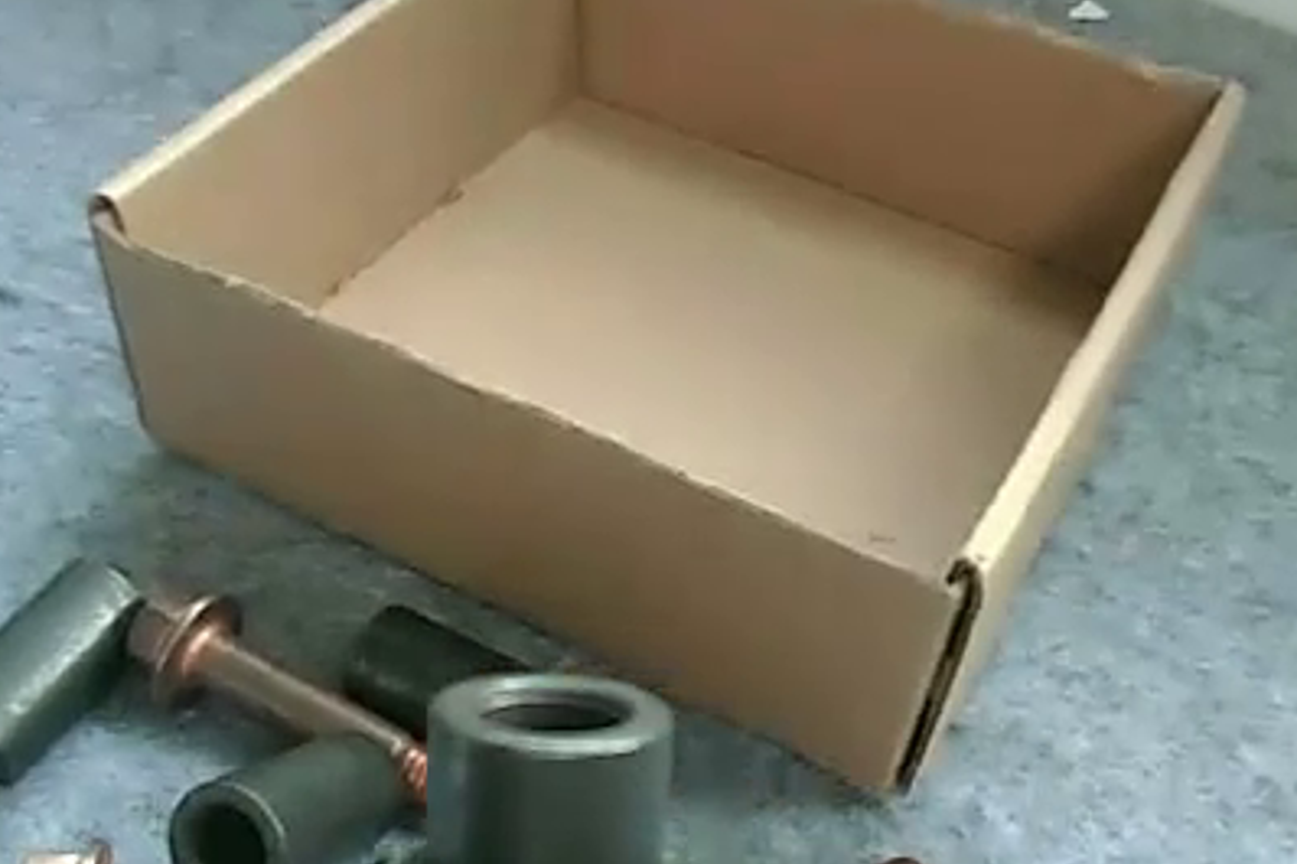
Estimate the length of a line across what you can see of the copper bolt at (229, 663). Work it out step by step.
True size ~ 4.5 cm
Endpoints: (130, 625), (403, 731)
Size in pixels = sqrt((403 - 130)**2 + (731 - 625)**2) = 293 px
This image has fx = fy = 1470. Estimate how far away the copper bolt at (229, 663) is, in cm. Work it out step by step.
Depth = focal length * true size / size in pixels = 1470 * 4.5 / 293 = 22.6 cm
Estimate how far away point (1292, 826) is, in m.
0.236
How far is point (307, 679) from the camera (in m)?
0.229
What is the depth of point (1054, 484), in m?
0.231
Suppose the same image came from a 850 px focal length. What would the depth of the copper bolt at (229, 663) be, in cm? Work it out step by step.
Depth = focal length * true size / size in pixels = 850 * 4.5 / 293 = 13.1 cm
